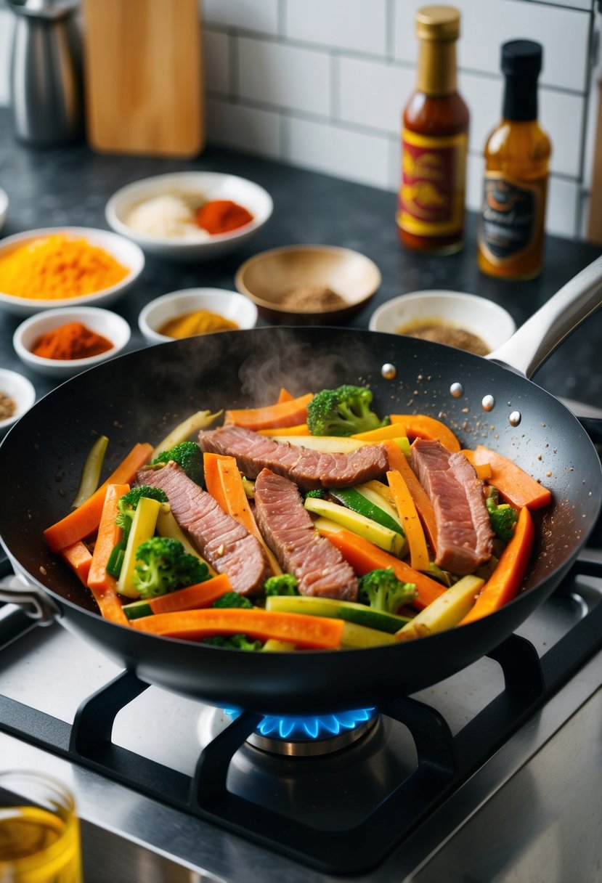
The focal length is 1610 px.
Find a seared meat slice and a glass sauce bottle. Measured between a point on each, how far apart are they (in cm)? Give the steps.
Seared meat slice: at (294, 459), depth ~ 83.9 cm
Glass sauce bottle: at (434, 140), depth ~ 106.0 cm
Offset in the image plane ~ 22.6 cm
Depth offset = 106.0 - 83.9 = 22.1 cm
Straight-line distance = sqrt(offset in the image plane**2 + depth offset**2) = sqrt(22.6**2 + 22.1**2) = 31.6 cm
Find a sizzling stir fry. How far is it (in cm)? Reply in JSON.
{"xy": [302, 527], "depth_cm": 79.3}
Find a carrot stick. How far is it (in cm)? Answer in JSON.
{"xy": [246, 625], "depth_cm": 72.6}
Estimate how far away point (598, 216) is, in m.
1.122
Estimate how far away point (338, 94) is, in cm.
121.8
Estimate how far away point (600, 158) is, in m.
1.085
